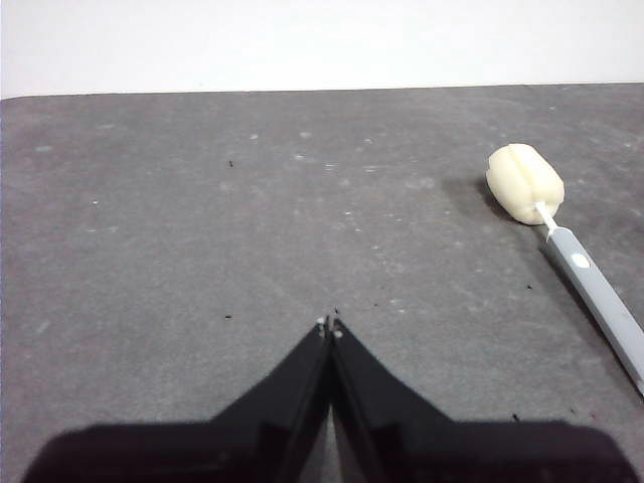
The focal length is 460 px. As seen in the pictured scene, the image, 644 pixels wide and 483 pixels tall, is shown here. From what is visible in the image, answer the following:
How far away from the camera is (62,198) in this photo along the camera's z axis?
426mm

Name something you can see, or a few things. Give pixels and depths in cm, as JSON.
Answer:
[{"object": "brush", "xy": [574, 261], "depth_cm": 33.6}]

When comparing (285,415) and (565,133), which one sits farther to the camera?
(565,133)

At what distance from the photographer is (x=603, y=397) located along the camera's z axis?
25.8 cm

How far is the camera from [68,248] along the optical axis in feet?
1.19

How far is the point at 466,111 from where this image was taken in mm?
673

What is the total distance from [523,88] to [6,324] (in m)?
0.79

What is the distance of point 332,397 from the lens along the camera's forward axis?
11.5 centimetres

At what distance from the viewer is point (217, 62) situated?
27.21 inches

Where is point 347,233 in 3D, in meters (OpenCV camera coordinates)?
(0.016, -0.007, 0.392)

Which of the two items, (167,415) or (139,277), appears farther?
(139,277)

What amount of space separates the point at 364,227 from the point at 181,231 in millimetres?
156

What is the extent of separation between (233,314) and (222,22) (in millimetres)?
518

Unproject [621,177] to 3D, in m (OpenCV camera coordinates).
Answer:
(0.321, -0.071, 0.506)

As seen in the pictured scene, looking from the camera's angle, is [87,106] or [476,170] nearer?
[476,170]

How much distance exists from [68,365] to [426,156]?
41.4cm

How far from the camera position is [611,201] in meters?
0.46

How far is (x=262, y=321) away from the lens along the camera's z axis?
0.30m
